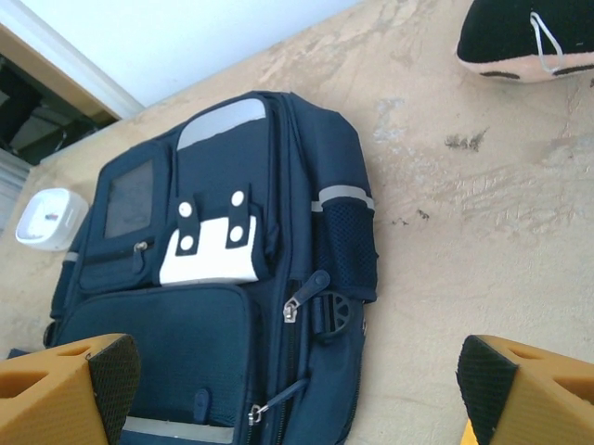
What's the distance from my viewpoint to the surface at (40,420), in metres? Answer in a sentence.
From where the picture was taken, the surface at (40,420) is about 0.06 m away.
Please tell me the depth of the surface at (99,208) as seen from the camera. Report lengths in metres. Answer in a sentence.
The range from the camera to the surface at (99,208) is 0.43 m.
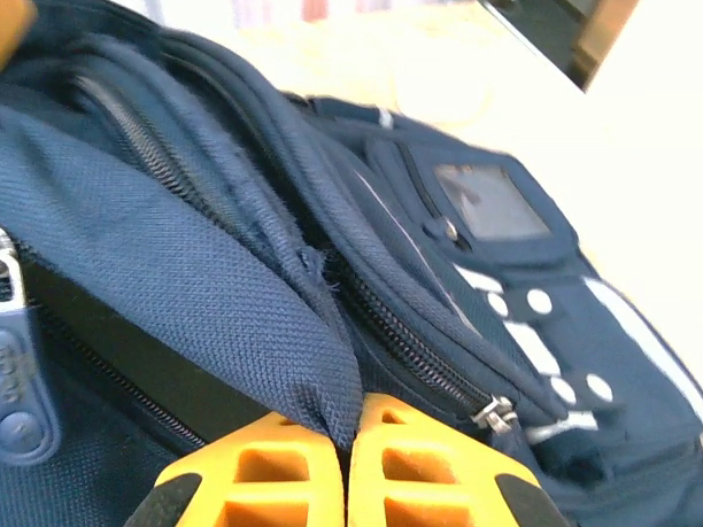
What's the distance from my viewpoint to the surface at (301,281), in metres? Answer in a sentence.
From where the picture was taken, the surface at (301,281) is about 0.09 m away.
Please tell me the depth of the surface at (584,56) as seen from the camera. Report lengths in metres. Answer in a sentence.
The range from the camera to the surface at (584,56) is 0.62 m.
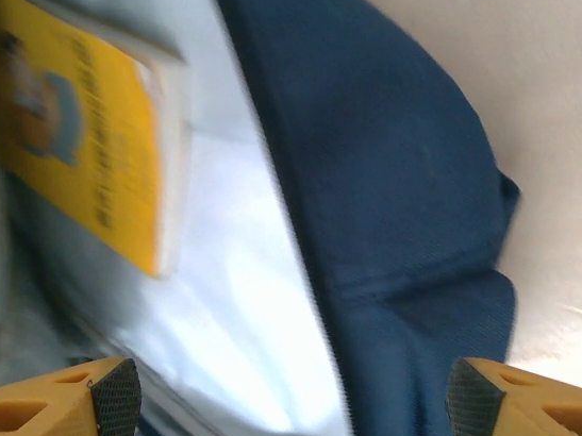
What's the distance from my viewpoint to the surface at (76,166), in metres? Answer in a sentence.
From where the picture was taken, the surface at (76,166) is about 0.27 m away.
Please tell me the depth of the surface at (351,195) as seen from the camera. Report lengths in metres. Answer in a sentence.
The range from the camera to the surface at (351,195) is 0.15 m.
